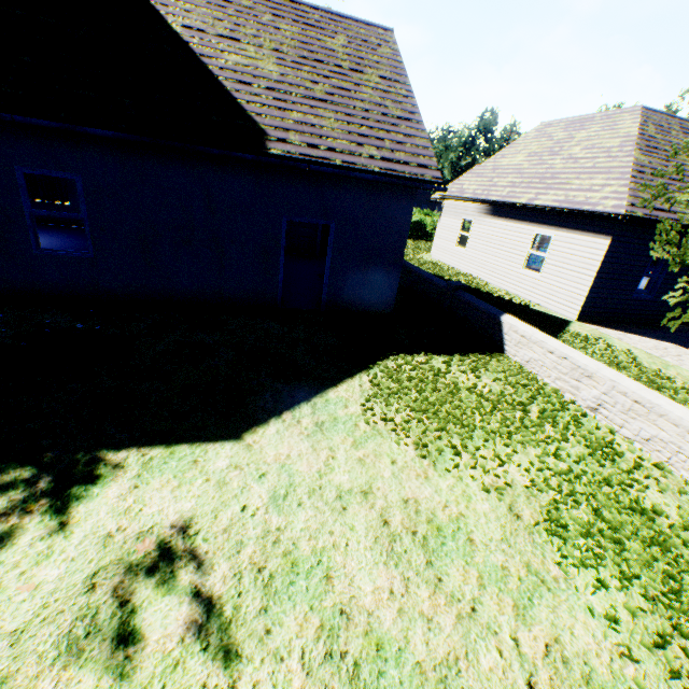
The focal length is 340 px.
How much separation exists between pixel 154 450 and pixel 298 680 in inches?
106

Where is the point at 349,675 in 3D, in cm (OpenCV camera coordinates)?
(3, 226, 236)

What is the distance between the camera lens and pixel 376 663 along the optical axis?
7.99 feet

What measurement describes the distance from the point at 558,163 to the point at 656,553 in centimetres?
1592

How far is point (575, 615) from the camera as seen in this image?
115 inches

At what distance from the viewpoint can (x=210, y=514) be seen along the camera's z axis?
3.32 meters

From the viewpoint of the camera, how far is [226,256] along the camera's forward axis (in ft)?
26.1

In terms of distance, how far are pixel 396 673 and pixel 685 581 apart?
3058 millimetres

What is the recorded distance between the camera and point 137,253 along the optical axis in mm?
7457

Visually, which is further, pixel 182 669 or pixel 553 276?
pixel 553 276

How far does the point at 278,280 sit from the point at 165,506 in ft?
19.9

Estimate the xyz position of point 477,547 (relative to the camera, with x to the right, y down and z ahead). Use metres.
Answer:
(1.31, 1.99, 3.38)

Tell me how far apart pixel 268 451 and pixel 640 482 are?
488cm

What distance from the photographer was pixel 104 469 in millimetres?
3613

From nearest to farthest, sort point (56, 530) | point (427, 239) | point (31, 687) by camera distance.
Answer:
point (31, 687)
point (56, 530)
point (427, 239)

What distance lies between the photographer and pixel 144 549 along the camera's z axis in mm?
2926

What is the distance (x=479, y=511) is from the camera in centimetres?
378

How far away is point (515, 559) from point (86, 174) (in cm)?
915

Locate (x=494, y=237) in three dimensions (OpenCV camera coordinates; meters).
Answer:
(6.76, -4.82, 15.50)

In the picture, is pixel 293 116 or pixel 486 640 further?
pixel 293 116

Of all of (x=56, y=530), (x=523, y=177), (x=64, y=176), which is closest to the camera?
(x=56, y=530)

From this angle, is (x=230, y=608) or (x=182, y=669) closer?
(x=182, y=669)

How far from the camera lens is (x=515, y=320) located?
7836mm
